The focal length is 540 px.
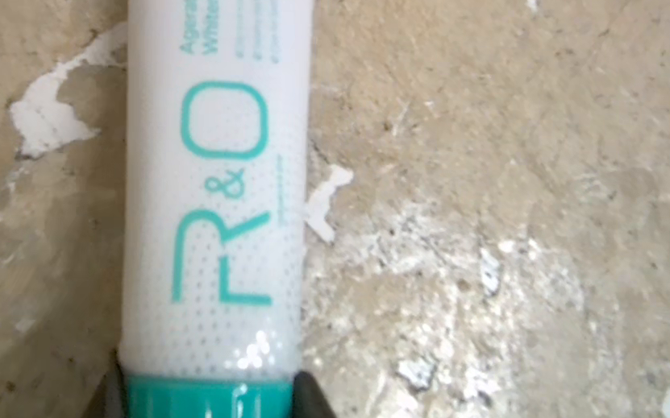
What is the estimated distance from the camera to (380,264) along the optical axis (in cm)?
12.8

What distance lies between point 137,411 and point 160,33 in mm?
57

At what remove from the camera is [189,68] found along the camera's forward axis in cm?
8.8

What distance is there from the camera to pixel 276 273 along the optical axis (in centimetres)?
8.8

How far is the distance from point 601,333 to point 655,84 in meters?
0.062

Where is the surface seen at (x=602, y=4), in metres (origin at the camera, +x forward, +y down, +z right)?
(0.156, -0.052, 0.069)

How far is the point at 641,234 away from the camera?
15.2 centimetres

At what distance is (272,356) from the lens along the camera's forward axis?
0.284 ft

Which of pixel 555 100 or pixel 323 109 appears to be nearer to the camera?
pixel 323 109

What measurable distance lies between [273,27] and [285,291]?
0.140 ft

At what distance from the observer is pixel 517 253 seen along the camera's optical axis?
0.140 metres

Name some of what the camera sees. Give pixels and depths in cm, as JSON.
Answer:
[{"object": "white teal-capped plastic toothpaste tube", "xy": [214, 93], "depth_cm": 8.8}]

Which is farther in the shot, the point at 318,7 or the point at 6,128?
the point at 318,7

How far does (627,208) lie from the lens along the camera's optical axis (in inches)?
5.95

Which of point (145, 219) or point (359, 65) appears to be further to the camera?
point (359, 65)

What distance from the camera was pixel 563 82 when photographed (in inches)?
5.86

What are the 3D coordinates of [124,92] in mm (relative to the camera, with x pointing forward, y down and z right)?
(110, -23, -46)
